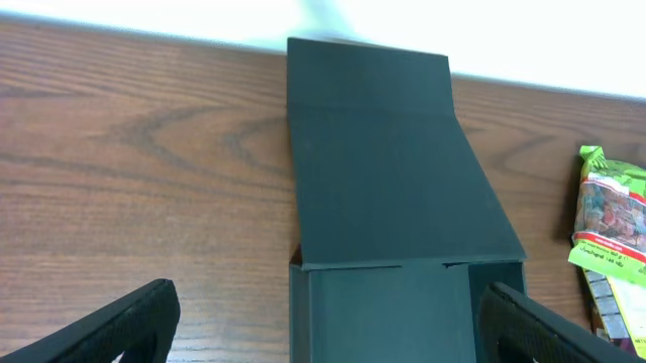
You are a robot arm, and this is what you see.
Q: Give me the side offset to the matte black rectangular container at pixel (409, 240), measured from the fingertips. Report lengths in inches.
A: right 2.7 in
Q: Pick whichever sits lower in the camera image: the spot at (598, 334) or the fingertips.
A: the spot at (598, 334)
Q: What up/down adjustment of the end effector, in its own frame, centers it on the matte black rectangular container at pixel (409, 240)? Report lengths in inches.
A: down 3.5 in
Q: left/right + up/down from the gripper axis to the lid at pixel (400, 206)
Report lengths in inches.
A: right 2.6 in, down 2.9 in
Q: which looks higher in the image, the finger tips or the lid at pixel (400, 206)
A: the lid at pixel (400, 206)
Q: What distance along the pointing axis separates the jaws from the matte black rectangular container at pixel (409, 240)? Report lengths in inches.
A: approx. 5.9 in
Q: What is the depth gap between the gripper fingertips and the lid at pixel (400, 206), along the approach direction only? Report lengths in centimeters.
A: approx. 18.0 cm
